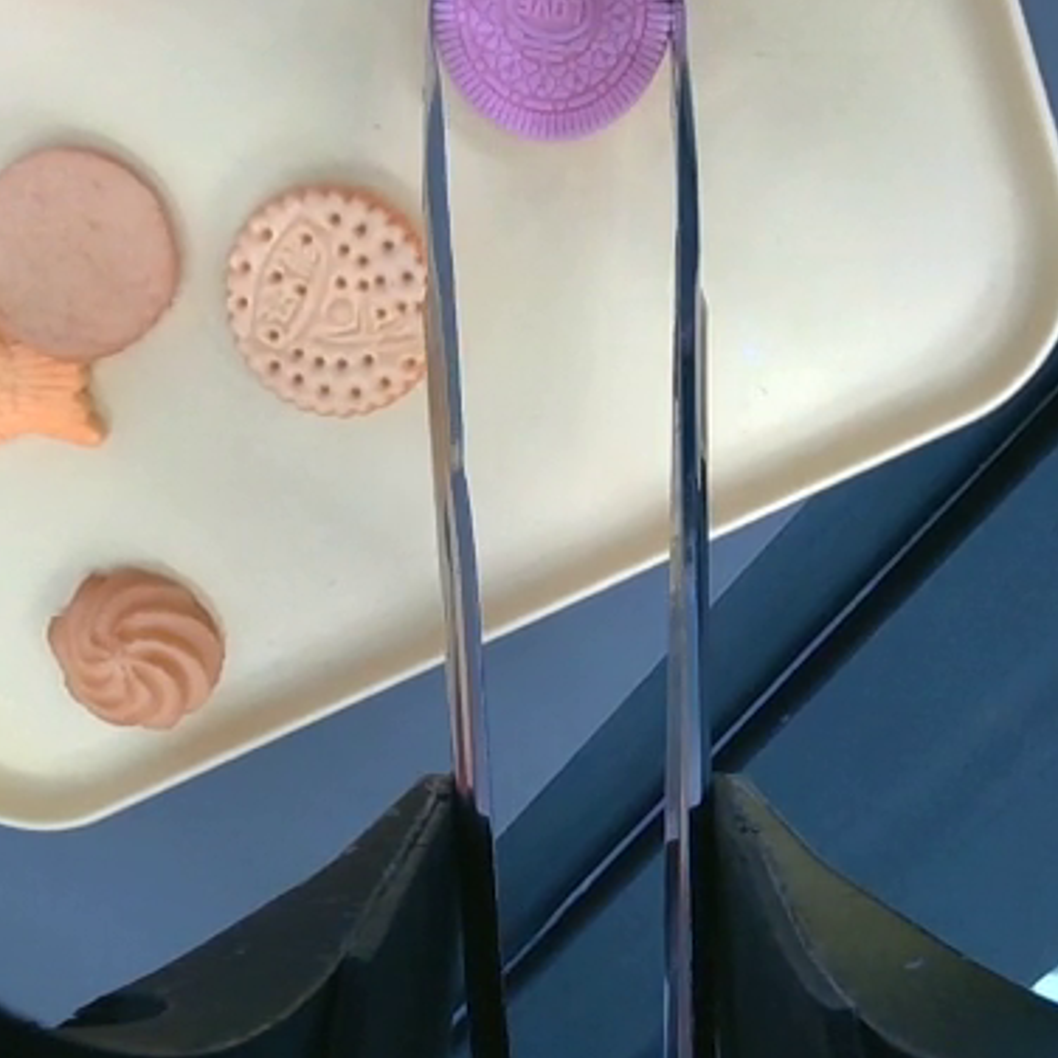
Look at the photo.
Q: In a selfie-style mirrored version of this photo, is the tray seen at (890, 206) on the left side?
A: Yes
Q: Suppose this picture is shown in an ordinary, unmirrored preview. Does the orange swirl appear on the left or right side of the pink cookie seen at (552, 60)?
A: Left
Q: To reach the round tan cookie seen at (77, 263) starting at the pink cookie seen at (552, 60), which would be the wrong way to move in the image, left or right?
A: Right
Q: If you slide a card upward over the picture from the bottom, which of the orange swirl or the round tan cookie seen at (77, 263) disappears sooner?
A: The orange swirl
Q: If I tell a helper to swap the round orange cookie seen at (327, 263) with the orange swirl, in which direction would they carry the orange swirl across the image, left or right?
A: Right
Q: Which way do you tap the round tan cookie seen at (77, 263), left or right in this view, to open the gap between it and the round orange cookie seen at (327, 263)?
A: Left
